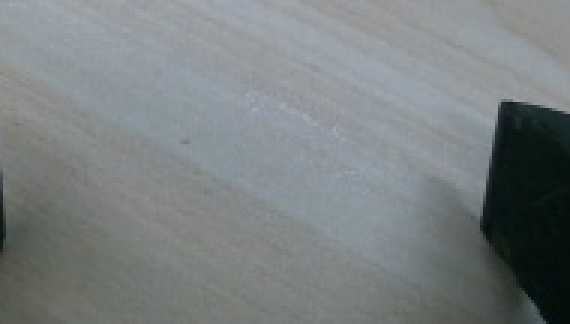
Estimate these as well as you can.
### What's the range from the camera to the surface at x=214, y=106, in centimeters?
About 11.4 cm.

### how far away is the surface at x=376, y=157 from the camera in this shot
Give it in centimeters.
About 11.4 cm.

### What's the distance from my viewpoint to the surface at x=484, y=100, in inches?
About 4.8 in.

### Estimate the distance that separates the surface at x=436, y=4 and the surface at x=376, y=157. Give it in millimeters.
About 35 mm.

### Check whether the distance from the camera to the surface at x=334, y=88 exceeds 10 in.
No.

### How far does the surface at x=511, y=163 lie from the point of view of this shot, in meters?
About 0.089 m.

